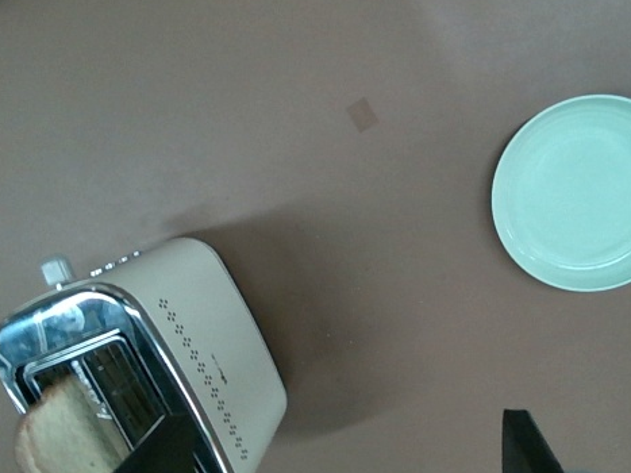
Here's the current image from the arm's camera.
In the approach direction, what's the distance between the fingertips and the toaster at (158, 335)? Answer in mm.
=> 261 mm
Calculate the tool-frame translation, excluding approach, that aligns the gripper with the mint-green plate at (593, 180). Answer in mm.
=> right 224 mm; up 76 mm
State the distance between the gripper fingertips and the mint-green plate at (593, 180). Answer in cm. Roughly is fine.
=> 45 cm
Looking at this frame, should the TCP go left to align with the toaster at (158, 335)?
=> yes
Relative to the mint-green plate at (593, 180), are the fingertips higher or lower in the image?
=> lower
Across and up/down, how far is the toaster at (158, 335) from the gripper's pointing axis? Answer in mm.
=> left 175 mm; down 51 mm
